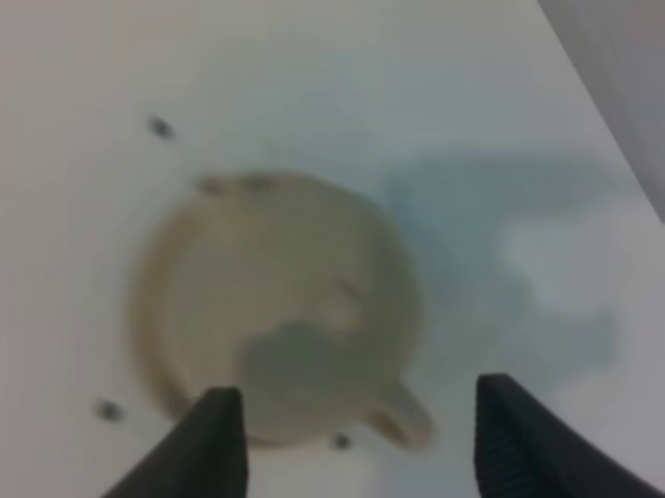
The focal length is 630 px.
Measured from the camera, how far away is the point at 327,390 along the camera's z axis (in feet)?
0.880

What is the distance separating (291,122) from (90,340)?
0.393 feet

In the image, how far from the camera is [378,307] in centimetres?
28.1

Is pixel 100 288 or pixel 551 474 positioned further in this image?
pixel 100 288

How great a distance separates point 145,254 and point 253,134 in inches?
2.63

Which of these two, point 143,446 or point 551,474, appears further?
point 143,446

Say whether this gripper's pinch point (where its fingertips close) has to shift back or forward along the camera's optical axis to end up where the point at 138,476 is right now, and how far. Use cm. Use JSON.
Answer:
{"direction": "back", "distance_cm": 3.4}

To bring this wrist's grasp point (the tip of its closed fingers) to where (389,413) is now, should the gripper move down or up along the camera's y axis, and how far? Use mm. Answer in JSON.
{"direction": "down", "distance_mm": 43}

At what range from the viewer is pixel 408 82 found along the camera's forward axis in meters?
0.295

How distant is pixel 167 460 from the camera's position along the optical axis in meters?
0.090

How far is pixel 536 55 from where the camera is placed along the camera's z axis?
0.324 m

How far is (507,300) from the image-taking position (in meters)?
0.314

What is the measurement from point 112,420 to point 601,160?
27.1 cm

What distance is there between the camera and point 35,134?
0.236 m

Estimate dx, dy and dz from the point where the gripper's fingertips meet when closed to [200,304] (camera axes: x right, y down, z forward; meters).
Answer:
(-0.056, -0.008, 0.130)

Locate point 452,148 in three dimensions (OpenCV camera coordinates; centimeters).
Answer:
(5.6, -4.8, 30.3)

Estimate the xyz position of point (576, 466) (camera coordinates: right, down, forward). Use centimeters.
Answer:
(3.2, 2.9, 8.4)

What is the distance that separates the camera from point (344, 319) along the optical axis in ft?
0.892

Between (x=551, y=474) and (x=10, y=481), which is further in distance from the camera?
(x=10, y=481)

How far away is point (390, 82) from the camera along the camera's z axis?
29.1cm

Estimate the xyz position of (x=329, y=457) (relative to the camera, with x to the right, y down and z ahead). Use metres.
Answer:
(-0.002, 0.089, 0.273)

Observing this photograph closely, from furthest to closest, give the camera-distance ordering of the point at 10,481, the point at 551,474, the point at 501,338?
the point at 501,338
the point at 10,481
the point at 551,474

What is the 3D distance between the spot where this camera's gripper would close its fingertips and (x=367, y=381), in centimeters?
15.9

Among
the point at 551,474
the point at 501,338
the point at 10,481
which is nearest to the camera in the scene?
the point at 551,474

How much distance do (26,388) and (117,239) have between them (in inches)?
2.45

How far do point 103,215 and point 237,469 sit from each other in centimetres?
15.9

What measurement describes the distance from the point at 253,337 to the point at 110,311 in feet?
0.181
